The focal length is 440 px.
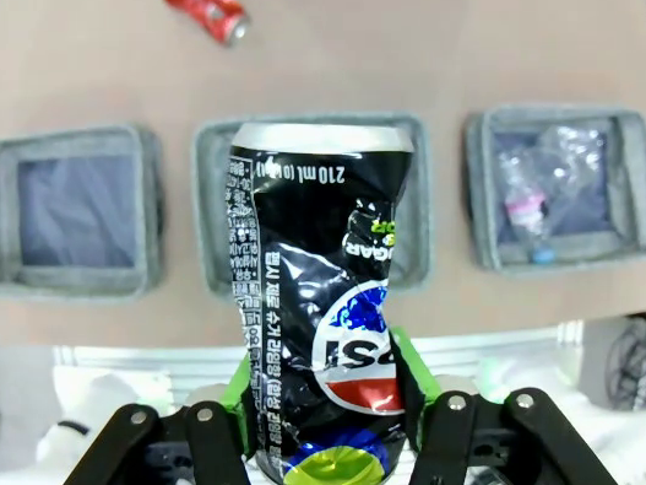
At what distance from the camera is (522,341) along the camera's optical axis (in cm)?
80.1

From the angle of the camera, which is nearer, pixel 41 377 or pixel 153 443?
pixel 153 443

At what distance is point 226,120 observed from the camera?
1.649ft

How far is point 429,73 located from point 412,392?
56.1 centimetres

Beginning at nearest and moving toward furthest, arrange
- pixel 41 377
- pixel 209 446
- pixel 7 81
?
pixel 209 446, pixel 7 81, pixel 41 377

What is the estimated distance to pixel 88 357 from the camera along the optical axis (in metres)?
0.766

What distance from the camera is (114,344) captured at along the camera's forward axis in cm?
61.7

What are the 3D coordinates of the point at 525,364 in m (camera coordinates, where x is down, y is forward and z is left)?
(0.233, 0.783, -0.388)

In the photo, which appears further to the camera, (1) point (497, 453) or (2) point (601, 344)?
(2) point (601, 344)

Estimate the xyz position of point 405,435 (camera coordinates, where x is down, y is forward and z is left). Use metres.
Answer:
(0.055, 0.120, -0.024)

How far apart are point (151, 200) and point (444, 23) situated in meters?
0.472

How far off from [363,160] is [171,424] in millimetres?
81

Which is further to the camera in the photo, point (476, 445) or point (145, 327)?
point (145, 327)

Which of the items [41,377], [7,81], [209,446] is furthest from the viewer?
[41,377]

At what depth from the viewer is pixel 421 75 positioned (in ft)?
1.923

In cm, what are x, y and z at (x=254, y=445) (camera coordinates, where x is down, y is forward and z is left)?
(5.7, 11.6, 1.9)

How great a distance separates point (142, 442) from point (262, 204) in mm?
65

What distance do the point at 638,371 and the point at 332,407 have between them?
7.187ft

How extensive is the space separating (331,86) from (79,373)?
700mm

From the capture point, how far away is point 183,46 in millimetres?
566

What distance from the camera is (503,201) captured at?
1.878ft

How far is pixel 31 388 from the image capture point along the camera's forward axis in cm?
157.8

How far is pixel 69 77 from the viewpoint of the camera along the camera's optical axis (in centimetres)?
56.3
